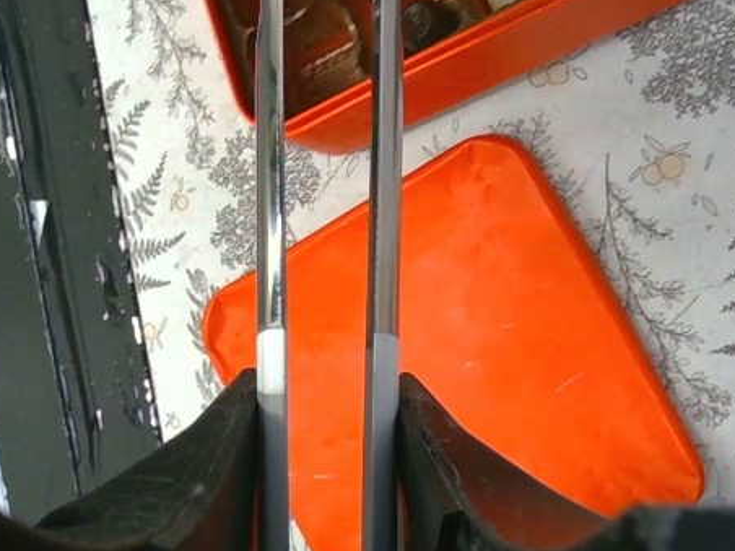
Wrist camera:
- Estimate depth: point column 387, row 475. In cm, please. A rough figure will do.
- Along the camera's viewing axis, point column 387, row 475 is 11cm out.
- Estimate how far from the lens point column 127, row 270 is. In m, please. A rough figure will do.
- Along the camera's viewing axis, point column 127, row 270 is 0.38m out.
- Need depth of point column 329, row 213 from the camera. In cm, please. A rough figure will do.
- Point column 329, row 213 appears at a camera distance of 34cm.
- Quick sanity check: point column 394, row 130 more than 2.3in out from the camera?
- Yes
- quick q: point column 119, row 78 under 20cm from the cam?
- No
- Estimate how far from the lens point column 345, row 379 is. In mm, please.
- Looking through the camera, point column 345, row 379 is about 340mm away.
